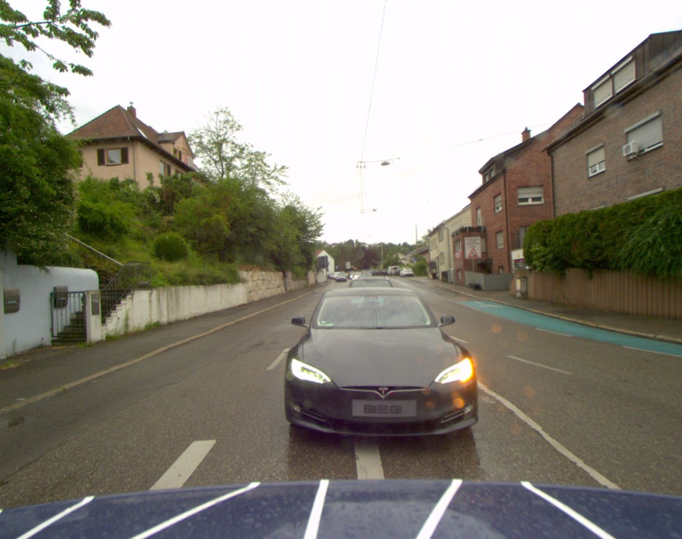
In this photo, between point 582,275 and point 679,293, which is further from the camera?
point 582,275

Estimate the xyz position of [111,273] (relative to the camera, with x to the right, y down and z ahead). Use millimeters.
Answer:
(-8083, 160, 13423)

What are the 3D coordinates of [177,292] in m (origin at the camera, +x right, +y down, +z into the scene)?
(-6.53, 0.92, 15.29)

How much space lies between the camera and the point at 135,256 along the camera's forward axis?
15210 millimetres

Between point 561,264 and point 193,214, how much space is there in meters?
18.1

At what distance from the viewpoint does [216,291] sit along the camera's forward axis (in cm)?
1921

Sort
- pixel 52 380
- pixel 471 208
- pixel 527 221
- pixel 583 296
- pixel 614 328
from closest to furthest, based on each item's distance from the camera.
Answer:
pixel 52 380 < pixel 614 328 < pixel 583 296 < pixel 527 221 < pixel 471 208

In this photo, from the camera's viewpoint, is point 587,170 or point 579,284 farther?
point 587,170

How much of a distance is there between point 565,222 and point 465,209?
28.8 meters

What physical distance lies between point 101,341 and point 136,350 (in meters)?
1.52

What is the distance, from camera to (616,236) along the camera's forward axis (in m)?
13.6

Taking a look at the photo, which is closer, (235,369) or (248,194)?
(235,369)

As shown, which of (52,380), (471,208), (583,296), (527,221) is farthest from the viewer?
(471,208)

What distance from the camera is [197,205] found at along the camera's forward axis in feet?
76.8

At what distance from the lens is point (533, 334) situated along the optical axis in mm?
11376

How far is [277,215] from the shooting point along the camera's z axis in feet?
104

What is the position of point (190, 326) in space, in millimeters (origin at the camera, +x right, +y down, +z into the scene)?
(-5775, 2185, 14644)

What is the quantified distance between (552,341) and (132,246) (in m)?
17.0

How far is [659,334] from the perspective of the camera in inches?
429

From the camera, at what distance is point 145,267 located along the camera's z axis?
14.8m

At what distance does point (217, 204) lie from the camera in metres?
22.7

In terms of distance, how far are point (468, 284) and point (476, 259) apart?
2367 mm

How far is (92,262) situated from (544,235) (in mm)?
18353
